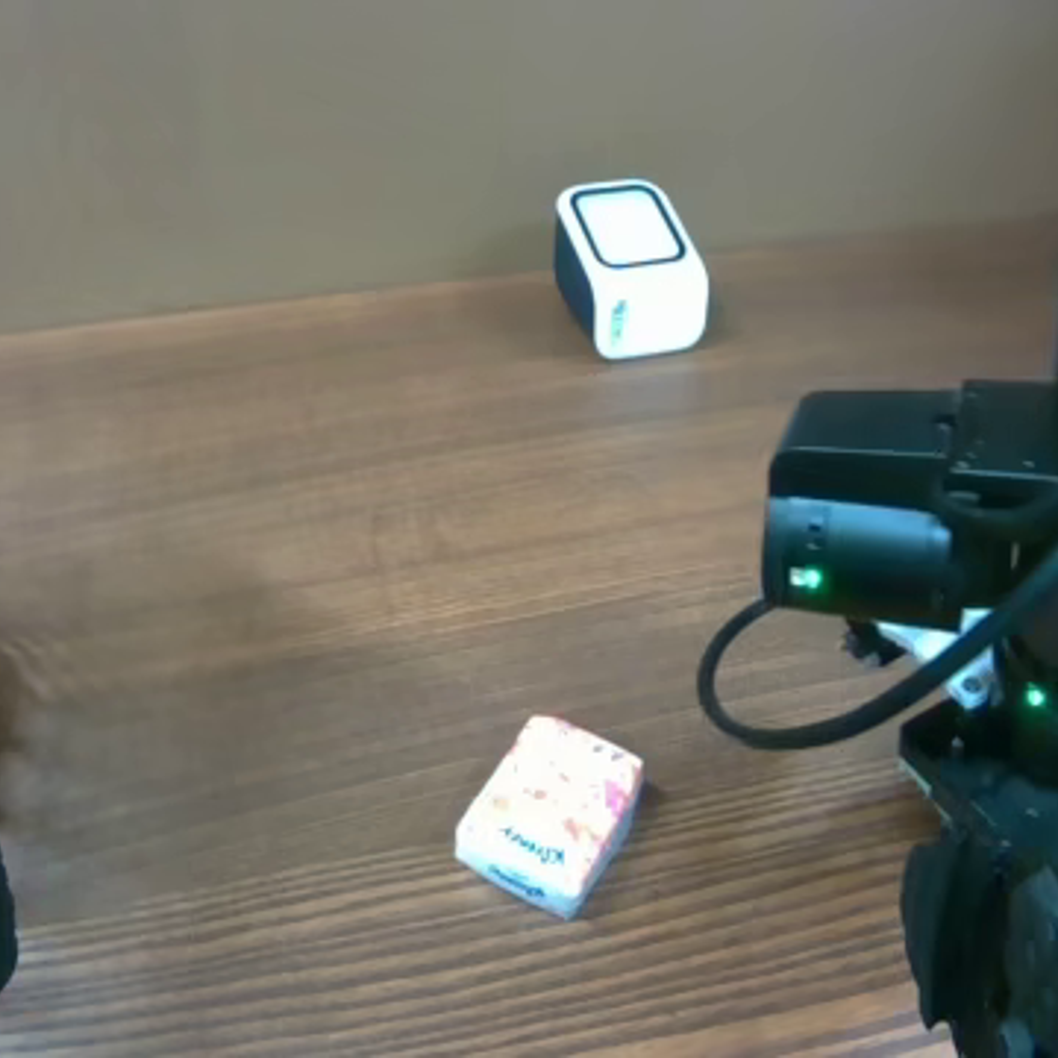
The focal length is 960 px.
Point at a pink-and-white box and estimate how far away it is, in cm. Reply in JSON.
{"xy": [545, 824], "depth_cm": 39.6}
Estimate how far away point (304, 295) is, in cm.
77.9
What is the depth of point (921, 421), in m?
0.280
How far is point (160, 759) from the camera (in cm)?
44.7
